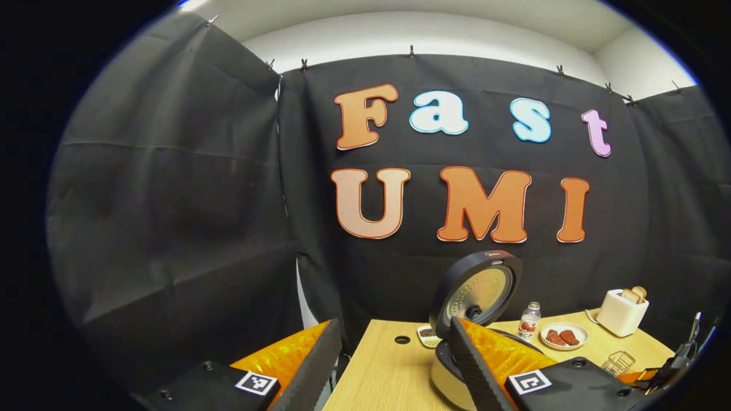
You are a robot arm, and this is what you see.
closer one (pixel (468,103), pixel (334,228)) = pixel (468,103)
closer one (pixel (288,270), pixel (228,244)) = pixel (228,244)
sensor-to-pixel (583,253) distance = 65.6 cm
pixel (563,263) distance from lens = 68.8 cm
